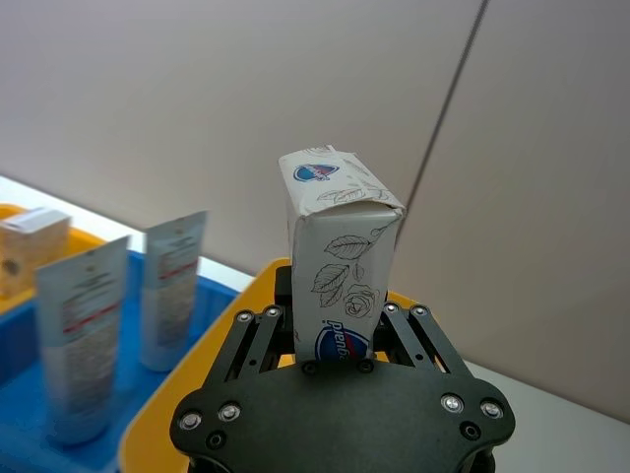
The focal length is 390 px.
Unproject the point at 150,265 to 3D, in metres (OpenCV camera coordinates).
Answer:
(-0.147, 0.027, 0.339)

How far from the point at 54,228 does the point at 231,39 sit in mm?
328

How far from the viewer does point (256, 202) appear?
601 millimetres

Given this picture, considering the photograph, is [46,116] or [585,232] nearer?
[585,232]

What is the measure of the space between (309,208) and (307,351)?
0.188 feet

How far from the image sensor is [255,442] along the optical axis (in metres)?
0.100

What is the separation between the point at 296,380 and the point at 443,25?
46.4 centimetres

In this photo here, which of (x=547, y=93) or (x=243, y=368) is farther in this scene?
(x=547, y=93)

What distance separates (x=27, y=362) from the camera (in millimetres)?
362

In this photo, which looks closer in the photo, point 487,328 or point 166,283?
point 166,283

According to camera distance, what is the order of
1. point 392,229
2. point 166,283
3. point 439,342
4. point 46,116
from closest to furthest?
point 392,229 < point 439,342 < point 166,283 < point 46,116

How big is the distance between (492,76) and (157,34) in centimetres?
46.1

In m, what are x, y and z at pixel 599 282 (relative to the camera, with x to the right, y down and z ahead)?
(0.367, 0.062, 0.496)

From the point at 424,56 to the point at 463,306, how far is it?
345 millimetres

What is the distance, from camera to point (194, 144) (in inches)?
23.54

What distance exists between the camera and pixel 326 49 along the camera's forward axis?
0.495m

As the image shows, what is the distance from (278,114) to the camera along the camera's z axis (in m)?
0.543

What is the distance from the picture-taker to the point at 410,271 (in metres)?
0.568

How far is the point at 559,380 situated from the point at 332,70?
0.545 metres

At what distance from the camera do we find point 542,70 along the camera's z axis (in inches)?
17.08

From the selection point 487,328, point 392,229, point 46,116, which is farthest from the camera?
point 46,116

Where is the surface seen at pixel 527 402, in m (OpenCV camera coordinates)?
(0.284, 0.226, 0.516)

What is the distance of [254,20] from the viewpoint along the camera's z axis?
508 mm
